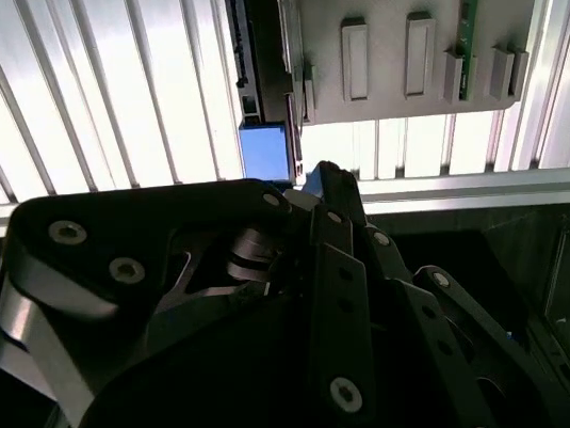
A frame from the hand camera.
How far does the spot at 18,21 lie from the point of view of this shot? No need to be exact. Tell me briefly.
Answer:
The spot at 18,21 sits about 32 cm away.
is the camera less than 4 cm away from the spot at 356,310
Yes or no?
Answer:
no
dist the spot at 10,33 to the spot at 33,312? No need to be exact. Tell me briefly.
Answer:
Best guess: 33 cm.
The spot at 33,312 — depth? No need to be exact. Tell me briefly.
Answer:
I'd estimate 7 cm.
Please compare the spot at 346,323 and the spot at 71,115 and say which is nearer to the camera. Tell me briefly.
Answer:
I'd say the spot at 346,323.
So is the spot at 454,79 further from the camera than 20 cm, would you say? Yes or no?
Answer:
yes
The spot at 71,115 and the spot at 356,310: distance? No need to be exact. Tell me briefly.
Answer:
roughly 35 cm
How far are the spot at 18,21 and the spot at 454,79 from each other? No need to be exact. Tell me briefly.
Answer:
Close to 32 cm.
